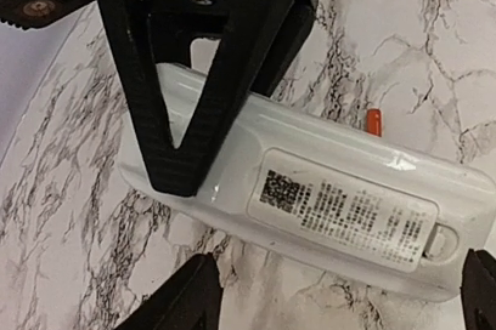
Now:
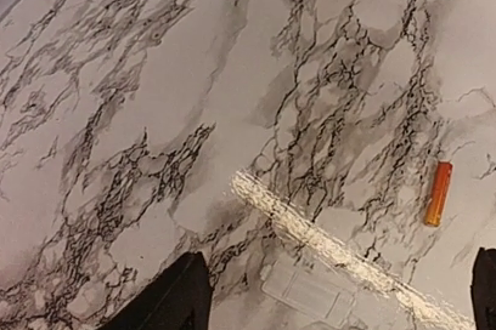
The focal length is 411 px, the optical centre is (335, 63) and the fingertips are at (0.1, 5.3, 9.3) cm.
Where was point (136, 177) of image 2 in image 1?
[135, 218]
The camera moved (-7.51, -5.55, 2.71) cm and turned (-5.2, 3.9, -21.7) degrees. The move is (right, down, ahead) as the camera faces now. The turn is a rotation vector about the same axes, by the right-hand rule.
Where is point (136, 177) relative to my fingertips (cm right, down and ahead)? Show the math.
Same point in image 1: (135, 218)
Lens distortion: large, but it mostly cancels out here
Corrected for the turn = (135, 218) rotated by (5.2, -3.9, 21.7) degrees = (67, 92)
Shift in y = 92 - 177 = -85 px
Pixels from centre = 92 - 63 = 29 px
Depth = (focal length · move down - pixels from centre · move ahead) / shift = (411 · (-5.55) - 29 · 2.71) / (-85) = (-2281.05 - 78.59) / (-85) = -2359.64 / (-85) = 27.8 cm
Right of the camera ≈ -15.1 cm
Down from the camera ≈ 8.7 cm
Offset = (right, down, depth) - fingertips = (-15.1, 8.7, 27.8) - (0.1, 5.3, 9.3) = (-15.2, 3.4, 18.5) cm
Between the fingers? no
